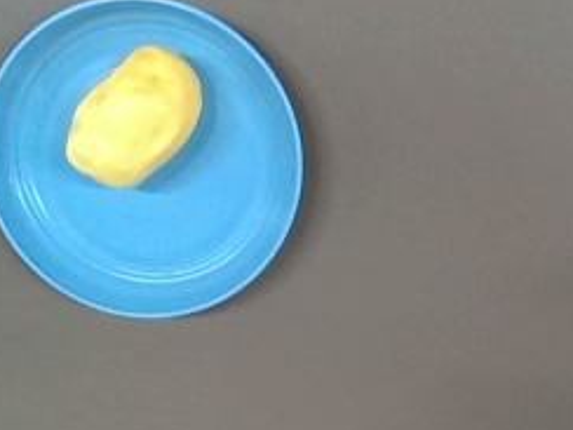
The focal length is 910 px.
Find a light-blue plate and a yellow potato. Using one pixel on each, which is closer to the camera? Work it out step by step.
Light-blue plate: at (167, 245), depth ≈ 59.0 cm
Yellow potato: at (132, 125), depth ≈ 52.7 cm
Compare the depths: 52.7 < 59.0
Closer: yellow potato
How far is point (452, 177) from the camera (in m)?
0.584
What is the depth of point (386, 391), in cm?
62.0
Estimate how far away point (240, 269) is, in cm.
58.1
